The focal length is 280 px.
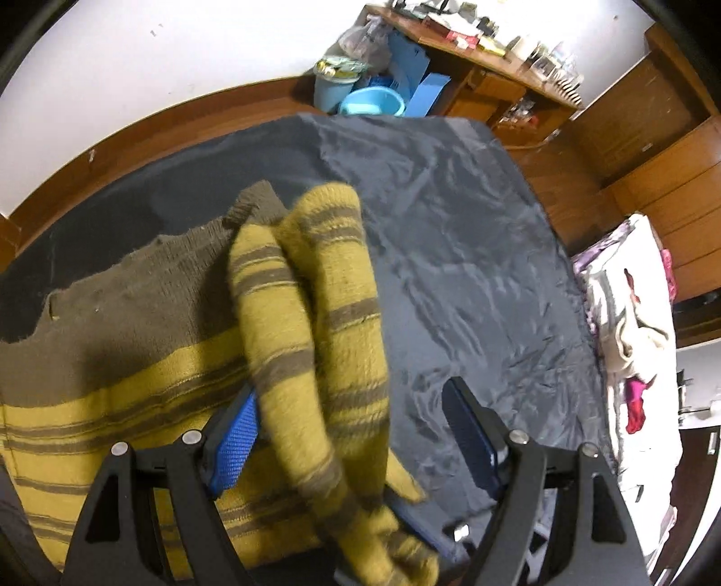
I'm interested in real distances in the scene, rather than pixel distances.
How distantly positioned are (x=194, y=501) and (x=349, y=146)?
28.9 cm

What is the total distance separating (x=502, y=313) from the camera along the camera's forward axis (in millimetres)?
249

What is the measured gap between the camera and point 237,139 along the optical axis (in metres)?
0.218

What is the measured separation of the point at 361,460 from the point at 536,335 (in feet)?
0.828

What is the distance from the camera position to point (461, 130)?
29.7 centimetres

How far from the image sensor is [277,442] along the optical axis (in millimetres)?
93

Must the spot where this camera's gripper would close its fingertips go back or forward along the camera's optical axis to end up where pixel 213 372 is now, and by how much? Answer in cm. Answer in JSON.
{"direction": "forward", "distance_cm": 3.8}

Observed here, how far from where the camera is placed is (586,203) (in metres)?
1.722

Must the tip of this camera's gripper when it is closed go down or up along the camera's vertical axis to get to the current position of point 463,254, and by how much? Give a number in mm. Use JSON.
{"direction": "up", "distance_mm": 81}

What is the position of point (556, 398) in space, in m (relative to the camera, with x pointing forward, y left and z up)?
(0.250, -0.235, -0.115)

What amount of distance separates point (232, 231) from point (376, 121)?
0.201 metres

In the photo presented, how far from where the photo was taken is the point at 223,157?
21.1cm

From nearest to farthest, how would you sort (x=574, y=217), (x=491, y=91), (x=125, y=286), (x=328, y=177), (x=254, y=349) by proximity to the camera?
(x=254, y=349) → (x=125, y=286) → (x=328, y=177) → (x=491, y=91) → (x=574, y=217)

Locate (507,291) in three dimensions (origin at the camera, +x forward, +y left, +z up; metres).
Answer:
(0.256, -0.155, 0.011)

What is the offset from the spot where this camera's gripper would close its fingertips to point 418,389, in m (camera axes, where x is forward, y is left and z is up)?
(0.080, -0.048, -0.036)

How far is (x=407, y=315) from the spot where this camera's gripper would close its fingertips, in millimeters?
103

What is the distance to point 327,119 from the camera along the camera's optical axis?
247 millimetres

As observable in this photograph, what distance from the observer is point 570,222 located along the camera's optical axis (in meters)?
1.549

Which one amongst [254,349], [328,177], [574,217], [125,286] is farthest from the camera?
[574,217]

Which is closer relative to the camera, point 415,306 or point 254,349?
point 254,349

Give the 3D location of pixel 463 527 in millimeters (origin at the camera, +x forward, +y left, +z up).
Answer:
(188, -104, -221)

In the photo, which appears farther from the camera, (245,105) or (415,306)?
(245,105)

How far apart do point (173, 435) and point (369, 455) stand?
5.83 inches

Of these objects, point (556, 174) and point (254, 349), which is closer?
point (254, 349)

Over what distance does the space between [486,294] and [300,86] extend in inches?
54.85

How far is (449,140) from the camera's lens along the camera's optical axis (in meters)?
0.285

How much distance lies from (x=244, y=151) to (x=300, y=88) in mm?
1263
